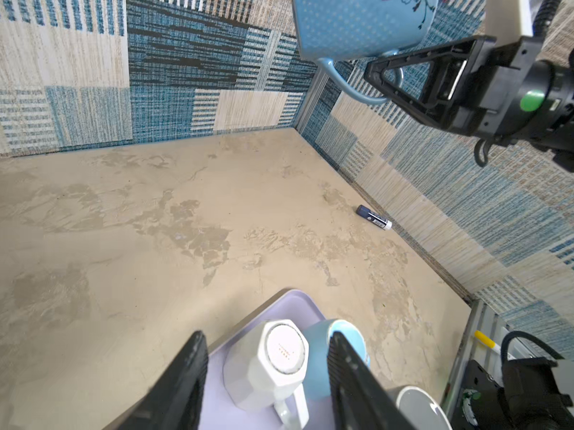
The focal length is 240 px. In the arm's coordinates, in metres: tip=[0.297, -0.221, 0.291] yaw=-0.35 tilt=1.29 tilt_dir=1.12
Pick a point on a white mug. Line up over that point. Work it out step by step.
White mug: pixel (266, 364)
Where the gripper would land: below the picture
Error right in the picture ≈ 0.055 m
Error up in the picture ≈ 0.041 m
Picture right, in the arm's axes = (cos(yaw), sin(yaw)) = (cos(-0.35), sin(-0.35)) = (0.939, -0.343)
Picture up, in the arm's axes = (-sin(yaw), cos(yaw)) = (0.343, 0.939)
Move = error right * picture right + error up * picture up = 0.055 * (0.939, -0.343) + 0.041 * (0.343, 0.939) = (0.066, 0.020) m
Target = tip + move = (0.297, -0.221) + (0.066, 0.020) = (0.363, -0.201) m
Length of the move = sqrt(0.066^2 + 0.020^2) = 0.069 m
Lined up already (within 0.02 m)? 0.069 >= 0.02, so no
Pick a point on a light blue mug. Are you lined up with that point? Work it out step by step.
Light blue mug: pixel (342, 29)
Where the gripper would land: below the picture
Error right in the picture ≈ 0.037 m
Error up in the picture ≈ 0.205 m
Picture right, in the arm's axes = (cos(yaw), sin(yaw)) = (cos(-0.35), sin(-0.35)) = (0.939, -0.343)
Picture up, in the arm's axes = (-sin(yaw), cos(yaw)) = (0.343, 0.939)
Move = error right * picture right + error up * picture up = 0.037 * (0.939, -0.343) + 0.205 * (0.343, 0.939) = (0.105, 0.180) m
Target = tip + move = (0.297, -0.221) + (0.105, 0.180) = (0.402, -0.041) m
Length of the move = sqrt(0.105^2 + 0.180^2) = 0.208 m
Lined up (within 0.02 m)? 0.208 >= 0.02, so no
